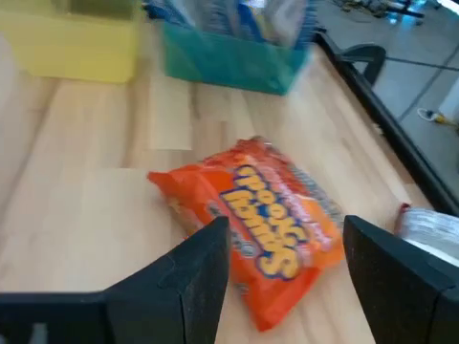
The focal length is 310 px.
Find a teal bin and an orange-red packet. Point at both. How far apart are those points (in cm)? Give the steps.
Teal bin: pixel (209, 57), depth ≈ 37.0 cm
Orange-red packet: pixel (246, 185), depth ≈ 23.5 cm
Difference in the image plane ≈ 15.6 cm
Depth difference = 37.0 − 23.5 = 13.5 cm
Straight-line distance = √(difference in the image plane² + depth difference²) = √(15.6² + 13.5²) = 20.6 cm
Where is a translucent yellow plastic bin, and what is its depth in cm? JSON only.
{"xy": [71, 46], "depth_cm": 30.9}
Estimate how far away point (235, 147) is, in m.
0.27
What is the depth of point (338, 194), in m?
0.32
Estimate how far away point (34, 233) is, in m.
0.21
